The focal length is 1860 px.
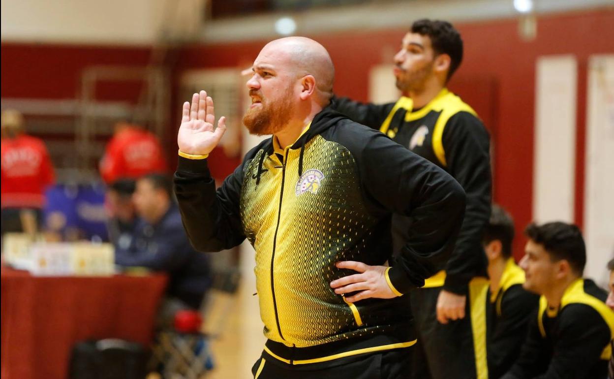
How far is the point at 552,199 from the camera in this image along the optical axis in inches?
709

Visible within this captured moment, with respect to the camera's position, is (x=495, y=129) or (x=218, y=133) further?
(x=495, y=129)

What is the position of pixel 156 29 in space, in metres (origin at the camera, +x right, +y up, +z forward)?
(-2.41, 2.56, 29.77)

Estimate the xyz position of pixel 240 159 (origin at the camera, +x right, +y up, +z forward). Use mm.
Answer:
(-970, 440, 27125)

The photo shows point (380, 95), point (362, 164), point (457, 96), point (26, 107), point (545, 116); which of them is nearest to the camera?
point (362, 164)

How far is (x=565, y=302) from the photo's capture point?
7.93 meters

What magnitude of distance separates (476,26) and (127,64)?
433 inches

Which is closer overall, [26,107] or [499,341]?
[499,341]

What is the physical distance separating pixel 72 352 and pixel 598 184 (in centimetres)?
652

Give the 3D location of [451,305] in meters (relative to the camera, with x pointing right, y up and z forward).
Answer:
(0.60, -0.48, 7.75)

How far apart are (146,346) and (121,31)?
17377mm

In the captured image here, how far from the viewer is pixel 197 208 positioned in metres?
6.12

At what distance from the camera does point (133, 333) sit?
41.3 ft

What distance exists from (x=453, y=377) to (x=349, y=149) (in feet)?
7.40

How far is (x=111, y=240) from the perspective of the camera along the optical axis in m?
22.6

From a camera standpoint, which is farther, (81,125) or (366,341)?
(81,125)

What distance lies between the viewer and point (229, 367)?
1508cm

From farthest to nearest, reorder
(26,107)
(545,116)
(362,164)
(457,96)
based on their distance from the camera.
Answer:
(26,107), (545,116), (457,96), (362,164)

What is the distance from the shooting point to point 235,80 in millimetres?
27187

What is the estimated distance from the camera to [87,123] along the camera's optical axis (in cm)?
2805

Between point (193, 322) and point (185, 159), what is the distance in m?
6.68

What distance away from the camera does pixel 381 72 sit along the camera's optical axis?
22.1m

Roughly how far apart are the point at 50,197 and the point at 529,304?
15.9 metres
